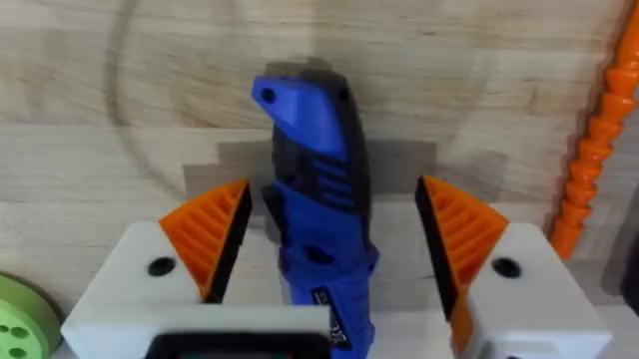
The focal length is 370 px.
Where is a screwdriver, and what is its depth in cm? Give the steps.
Position in the image: (319, 208)
Edges: (272, 217), (369, 207)
Size in the image = √((369 − 272)² + (217 − 207)²) = 98 px
Actual size ≈ 5.0 cm
Depth = focal length × actual size ÷ size in the image = 370 × 5.0 ÷ 98 = 18.9 cm
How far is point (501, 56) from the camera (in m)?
0.19
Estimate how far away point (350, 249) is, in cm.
18.9
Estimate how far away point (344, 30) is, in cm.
17.8
